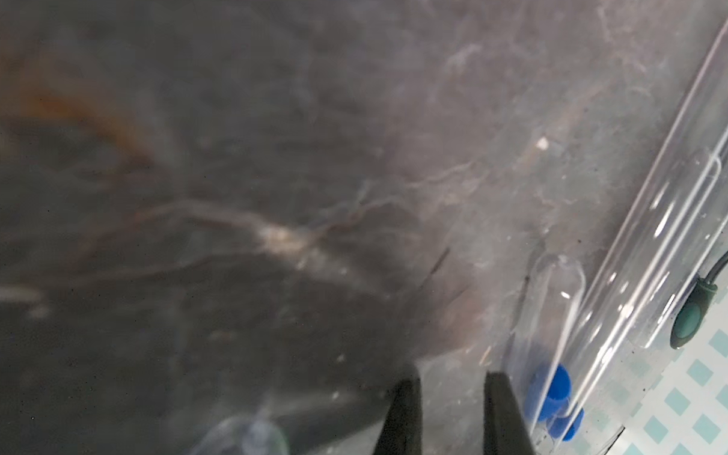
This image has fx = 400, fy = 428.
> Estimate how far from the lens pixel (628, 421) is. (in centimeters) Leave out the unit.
67.1
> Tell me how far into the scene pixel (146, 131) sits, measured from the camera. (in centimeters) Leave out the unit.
3.9
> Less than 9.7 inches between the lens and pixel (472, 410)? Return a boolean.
True
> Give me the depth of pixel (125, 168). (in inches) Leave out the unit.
1.6
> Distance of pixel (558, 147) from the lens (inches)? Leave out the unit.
3.0
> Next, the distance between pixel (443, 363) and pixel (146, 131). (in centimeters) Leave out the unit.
8.2
